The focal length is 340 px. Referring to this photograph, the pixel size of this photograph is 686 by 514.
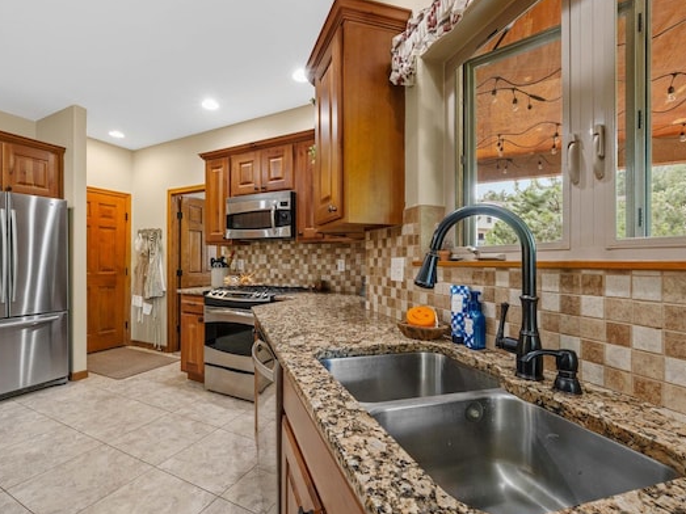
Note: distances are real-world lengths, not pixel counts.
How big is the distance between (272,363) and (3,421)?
2.60 m

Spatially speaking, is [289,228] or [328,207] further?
[289,228]

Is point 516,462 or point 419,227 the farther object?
point 419,227

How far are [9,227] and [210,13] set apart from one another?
2.44 meters

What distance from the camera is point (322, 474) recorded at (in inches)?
26.0

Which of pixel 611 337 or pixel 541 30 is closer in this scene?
pixel 611 337

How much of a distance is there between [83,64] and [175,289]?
2.55m

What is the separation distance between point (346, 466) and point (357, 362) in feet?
2.06

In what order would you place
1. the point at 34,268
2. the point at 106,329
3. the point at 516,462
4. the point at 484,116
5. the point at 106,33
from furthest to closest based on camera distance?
the point at 106,329 → the point at 34,268 → the point at 106,33 → the point at 484,116 → the point at 516,462

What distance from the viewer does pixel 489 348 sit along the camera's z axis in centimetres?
115

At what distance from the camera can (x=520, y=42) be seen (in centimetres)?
131

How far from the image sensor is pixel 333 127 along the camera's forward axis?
1692mm

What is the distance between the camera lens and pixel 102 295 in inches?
164

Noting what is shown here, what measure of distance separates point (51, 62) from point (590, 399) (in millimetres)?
3890

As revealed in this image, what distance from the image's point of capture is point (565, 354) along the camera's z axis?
0.79m

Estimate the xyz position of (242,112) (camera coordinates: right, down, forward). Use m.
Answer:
(-1.11, -1.57, 3.58)

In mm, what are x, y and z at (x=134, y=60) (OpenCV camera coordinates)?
(-1701, -1589, 2607)

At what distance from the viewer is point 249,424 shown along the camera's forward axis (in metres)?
2.42

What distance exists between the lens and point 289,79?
2.98m

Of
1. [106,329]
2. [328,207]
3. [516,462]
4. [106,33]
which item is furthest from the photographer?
[106,329]

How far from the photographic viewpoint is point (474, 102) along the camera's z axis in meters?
1.53

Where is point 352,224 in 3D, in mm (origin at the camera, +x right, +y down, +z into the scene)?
(38, -169, 1781)

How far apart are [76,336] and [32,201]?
1362 mm
